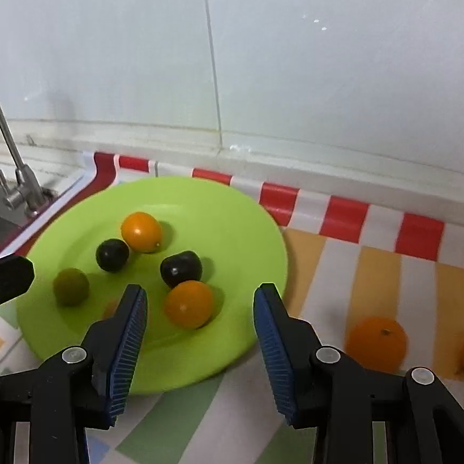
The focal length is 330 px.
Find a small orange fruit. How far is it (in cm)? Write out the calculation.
Position in the image: (140, 230)
Opposite edges: (120, 232), (161, 232)
Size in pixels = 161 - 120 = 41 px
Actual size ≈ 3.4 cm
Depth = focal length · actual size / size in pixels = 330 · 3.4 / 41 = 27.4 cm
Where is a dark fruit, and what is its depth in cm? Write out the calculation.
Position in the image: (182, 266)
Opposite edges: (161, 274), (201, 263)
Size in pixels = √((201 - 161)² + (274 - 263)²) = 41 px
Actual size ≈ 3.0 cm
Depth = focal length · actual size / size in pixels = 330 · 3.0 / 41 = 24.1 cm
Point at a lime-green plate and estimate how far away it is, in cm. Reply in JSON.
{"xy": [208, 218], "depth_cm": 29.3}
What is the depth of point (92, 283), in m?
0.255
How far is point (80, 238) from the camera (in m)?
0.292
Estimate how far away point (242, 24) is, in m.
0.241
